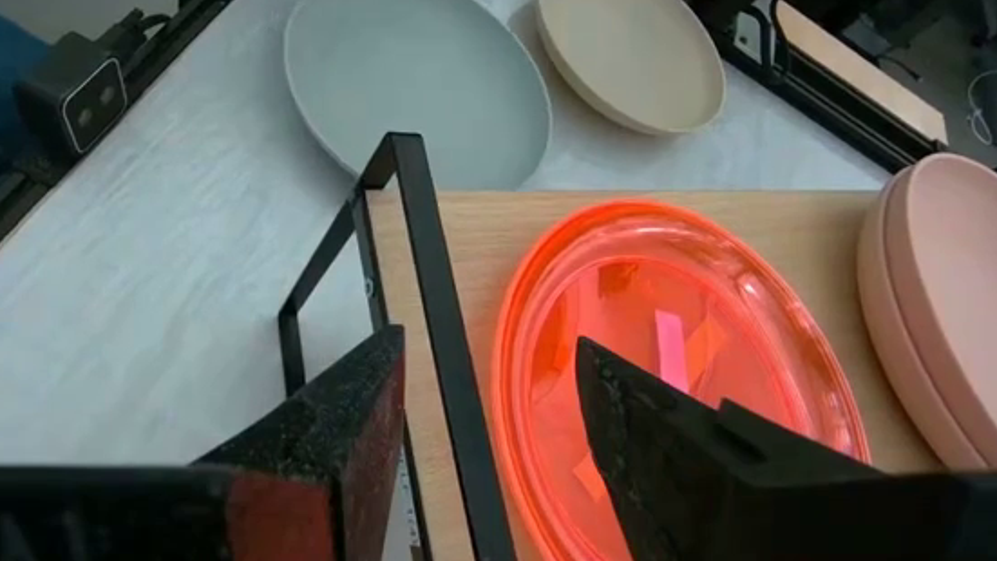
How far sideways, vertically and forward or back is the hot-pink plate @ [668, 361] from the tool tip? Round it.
Travel 0.08 m to the right, 0.06 m down and 0.09 m forward.

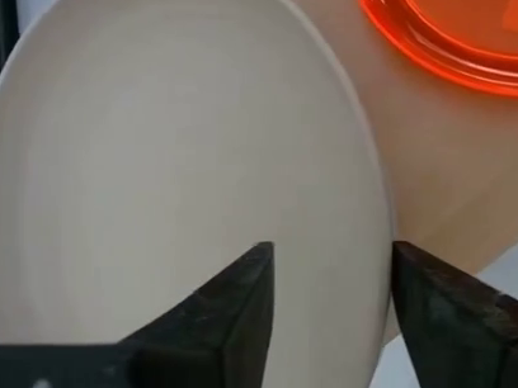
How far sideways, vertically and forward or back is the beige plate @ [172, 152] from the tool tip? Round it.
Travel 0.07 m to the left, 0.01 m up and 0.08 m forward.

